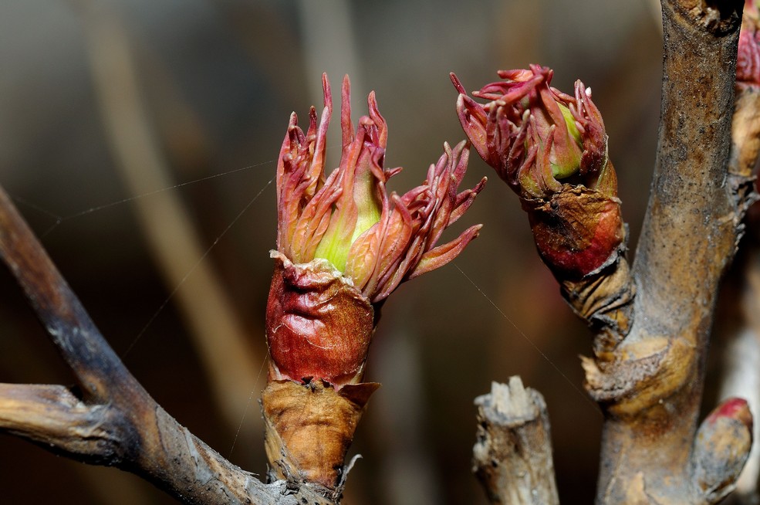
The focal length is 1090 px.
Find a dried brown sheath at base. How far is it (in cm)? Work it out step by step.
Position in the image: (311, 428)
Edges: (289, 481), (329, 385)
Size in the image = √((329 − 289)² + (481 − 385)²) = 104 px
Physical size ≈ 1.4 cm
Distance from the camera = focal length × physical size ÷ size in the image = 1090 × 1.4 ÷ 104 = 14.7 cm
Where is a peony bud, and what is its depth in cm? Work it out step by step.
Position in the image: (349, 240)
Edges: (301, 379), (373, 94)
Size in the image = √((373 − 301)² + (379 − 94)²) = 294 px
Physical size ≈ 4.0 cm
Distance from the camera = focal length × physical size ÷ size in the image = 1090 × 4.0 ÷ 294 = 14.8 cm
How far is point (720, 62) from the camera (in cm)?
14.9
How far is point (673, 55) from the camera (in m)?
0.150
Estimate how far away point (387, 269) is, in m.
0.146
